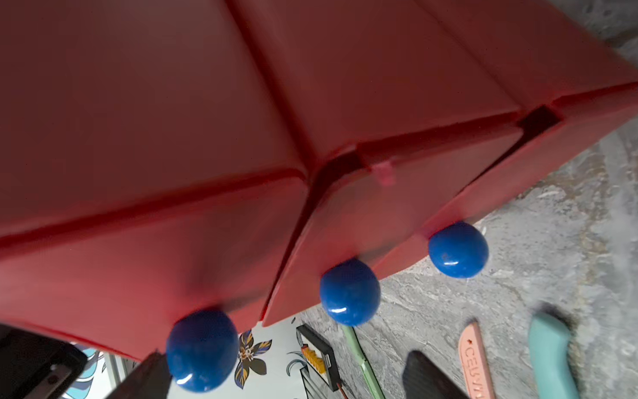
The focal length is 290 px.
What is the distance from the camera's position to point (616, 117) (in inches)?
4.57

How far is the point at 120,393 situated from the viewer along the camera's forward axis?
0.066 m

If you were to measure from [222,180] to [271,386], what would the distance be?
0.766 meters

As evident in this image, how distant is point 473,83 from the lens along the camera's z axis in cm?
8.8

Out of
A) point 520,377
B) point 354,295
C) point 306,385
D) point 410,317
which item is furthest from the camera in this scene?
point 306,385

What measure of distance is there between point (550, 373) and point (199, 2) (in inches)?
9.61

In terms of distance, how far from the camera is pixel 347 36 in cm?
8.3

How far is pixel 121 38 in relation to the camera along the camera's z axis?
0.066 m

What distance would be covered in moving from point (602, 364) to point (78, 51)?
25.4 centimetres

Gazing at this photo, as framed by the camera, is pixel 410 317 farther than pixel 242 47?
Yes

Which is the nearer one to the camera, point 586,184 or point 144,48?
point 144,48

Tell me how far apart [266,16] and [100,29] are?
4.2cm

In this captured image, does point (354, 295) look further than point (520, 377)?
No

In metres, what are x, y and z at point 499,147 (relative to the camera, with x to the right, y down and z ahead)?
(0.052, -0.014, 0.092)

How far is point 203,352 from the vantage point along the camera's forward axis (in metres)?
0.108

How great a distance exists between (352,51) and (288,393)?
2.596 ft

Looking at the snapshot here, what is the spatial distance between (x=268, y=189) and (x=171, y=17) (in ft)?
0.178

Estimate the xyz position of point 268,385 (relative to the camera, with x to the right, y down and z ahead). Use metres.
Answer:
(-0.127, 0.420, 0.682)

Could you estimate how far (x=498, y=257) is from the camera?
0.668ft

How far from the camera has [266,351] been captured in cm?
68.9

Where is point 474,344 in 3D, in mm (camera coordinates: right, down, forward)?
(115, 101, 229)

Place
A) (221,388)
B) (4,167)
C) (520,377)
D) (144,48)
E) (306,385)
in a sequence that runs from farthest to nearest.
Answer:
(306,385)
(221,388)
(520,377)
(144,48)
(4,167)

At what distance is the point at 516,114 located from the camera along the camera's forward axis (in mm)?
88
